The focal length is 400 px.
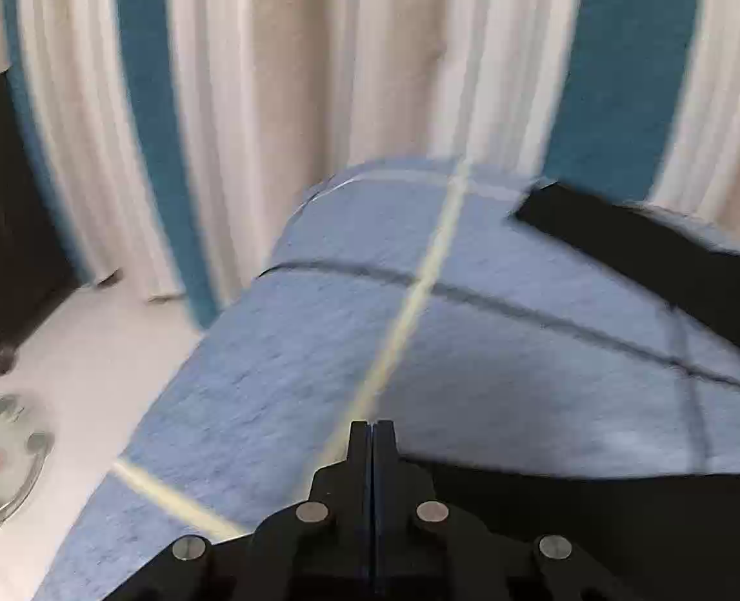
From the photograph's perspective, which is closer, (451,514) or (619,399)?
(451,514)

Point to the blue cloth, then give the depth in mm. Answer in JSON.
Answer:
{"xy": [439, 336], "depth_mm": 214}

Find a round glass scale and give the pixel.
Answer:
[0, 465]

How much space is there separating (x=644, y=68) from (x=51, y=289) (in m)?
1.208

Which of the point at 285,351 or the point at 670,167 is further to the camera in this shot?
the point at 670,167

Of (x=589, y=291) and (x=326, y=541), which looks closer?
(x=326, y=541)

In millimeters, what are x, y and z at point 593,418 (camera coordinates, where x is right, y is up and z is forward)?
(112, -57, 170)

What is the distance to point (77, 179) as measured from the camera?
2.241ft

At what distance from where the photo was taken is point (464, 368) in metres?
0.197

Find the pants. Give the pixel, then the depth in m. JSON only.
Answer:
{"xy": [664, 530], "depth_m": 0.113}

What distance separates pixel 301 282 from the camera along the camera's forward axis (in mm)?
255

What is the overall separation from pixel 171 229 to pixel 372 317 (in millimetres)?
504

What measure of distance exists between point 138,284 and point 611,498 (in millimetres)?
913

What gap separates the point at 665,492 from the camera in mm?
127

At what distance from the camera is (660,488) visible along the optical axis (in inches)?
5.07

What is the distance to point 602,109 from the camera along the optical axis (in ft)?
1.117

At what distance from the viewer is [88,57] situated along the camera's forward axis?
422 millimetres

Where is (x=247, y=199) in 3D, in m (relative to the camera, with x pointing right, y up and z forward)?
(-0.180, 0.150, 0.556)

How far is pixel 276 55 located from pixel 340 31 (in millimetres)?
81

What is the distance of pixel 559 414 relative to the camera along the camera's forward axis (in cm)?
17.3
